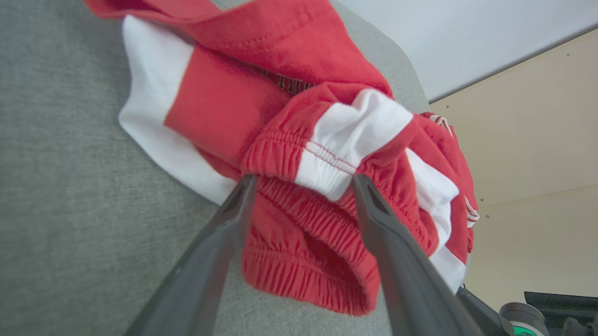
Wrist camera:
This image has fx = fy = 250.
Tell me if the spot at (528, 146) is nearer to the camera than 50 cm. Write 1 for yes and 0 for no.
0
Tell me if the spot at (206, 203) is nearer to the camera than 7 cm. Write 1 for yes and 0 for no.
0
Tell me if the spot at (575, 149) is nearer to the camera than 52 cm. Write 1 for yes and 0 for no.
0
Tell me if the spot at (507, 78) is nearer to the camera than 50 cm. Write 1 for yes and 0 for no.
0
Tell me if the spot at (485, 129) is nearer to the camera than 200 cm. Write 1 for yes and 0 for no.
1
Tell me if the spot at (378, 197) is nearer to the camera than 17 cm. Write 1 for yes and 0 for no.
1
